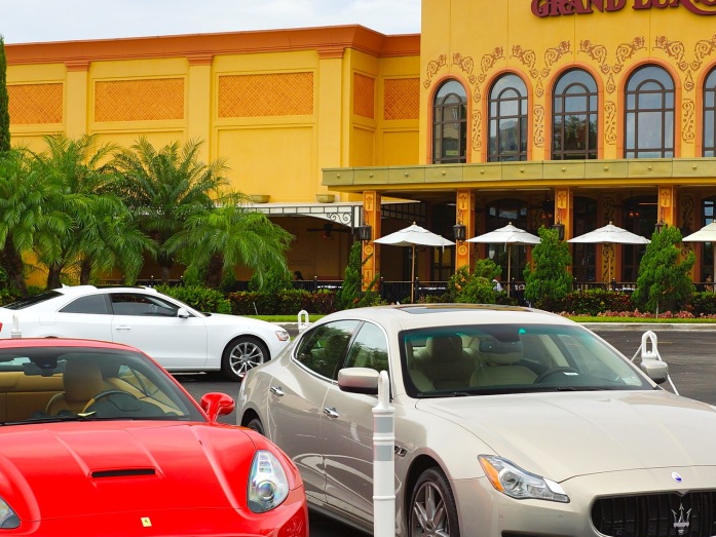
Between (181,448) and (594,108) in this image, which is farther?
(594,108)

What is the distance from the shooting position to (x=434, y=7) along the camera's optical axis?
4682 centimetres

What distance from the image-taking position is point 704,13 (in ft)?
139

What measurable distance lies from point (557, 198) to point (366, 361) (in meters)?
33.4

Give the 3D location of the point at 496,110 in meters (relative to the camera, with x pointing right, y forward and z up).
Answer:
(4.53, 45.59, 5.16)

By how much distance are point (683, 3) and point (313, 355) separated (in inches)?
1407

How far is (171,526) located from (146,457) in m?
0.52

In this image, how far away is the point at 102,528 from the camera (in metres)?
6.02

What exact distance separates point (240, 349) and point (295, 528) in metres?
13.3

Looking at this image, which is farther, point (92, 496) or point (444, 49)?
point (444, 49)

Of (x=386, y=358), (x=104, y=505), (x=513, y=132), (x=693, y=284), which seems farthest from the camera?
(x=513, y=132)

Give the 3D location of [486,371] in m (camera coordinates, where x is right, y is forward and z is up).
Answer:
(0.76, 8.23, -0.61)

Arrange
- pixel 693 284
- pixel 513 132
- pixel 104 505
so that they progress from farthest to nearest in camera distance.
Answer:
pixel 513 132 > pixel 693 284 > pixel 104 505

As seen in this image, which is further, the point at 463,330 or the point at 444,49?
the point at 444,49

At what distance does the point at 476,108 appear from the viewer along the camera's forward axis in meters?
45.6

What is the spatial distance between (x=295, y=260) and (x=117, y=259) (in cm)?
1128

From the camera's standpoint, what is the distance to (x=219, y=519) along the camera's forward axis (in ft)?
20.4

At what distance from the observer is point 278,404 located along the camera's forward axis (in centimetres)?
949

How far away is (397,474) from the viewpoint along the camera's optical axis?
25.3 feet

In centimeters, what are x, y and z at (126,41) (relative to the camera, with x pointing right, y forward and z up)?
(-855, 5231, 841)

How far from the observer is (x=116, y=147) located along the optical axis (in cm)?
4567

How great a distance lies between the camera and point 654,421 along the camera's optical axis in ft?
24.0

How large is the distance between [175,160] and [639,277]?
15.4m
